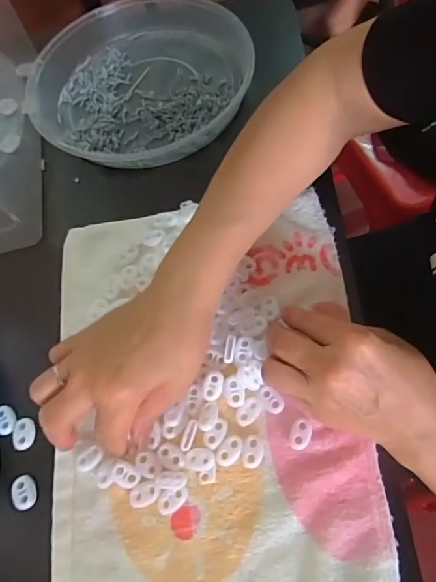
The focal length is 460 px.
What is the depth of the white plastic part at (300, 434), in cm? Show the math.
Opposite edges: (300, 418), (300, 450)
Physical span: about 2.4 cm
Apparent span = 450 - 418 = 32 px
Distance from the camera = focal length * physical span / apparent span = 460 * 2.4 / 32 = 34.5 cm
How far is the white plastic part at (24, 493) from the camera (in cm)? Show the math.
Opposite edges: (24, 474), (24, 511)
Physical span: about 2.7 cm
Apparent span = 511 - 474 = 37 px
Distance from the camera = focal length * physical span / apparent span = 460 * 2.7 / 37 = 33.6 cm
